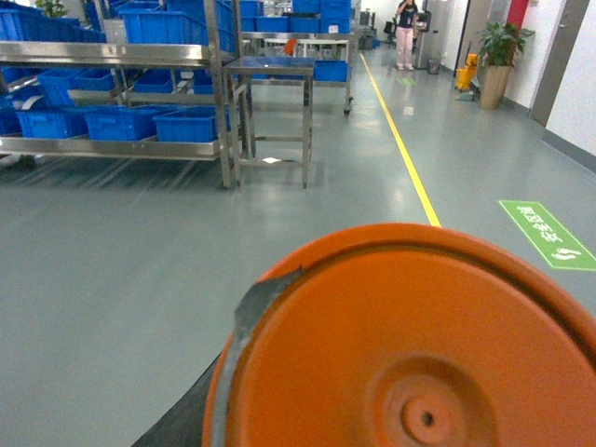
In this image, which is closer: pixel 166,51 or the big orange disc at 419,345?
the big orange disc at 419,345
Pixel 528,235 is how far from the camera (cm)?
about 213 centimetres
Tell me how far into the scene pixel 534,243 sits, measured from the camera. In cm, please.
about 206 centimetres
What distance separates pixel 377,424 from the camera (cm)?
about 8 centimetres
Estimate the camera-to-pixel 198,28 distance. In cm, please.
about 220 centimetres
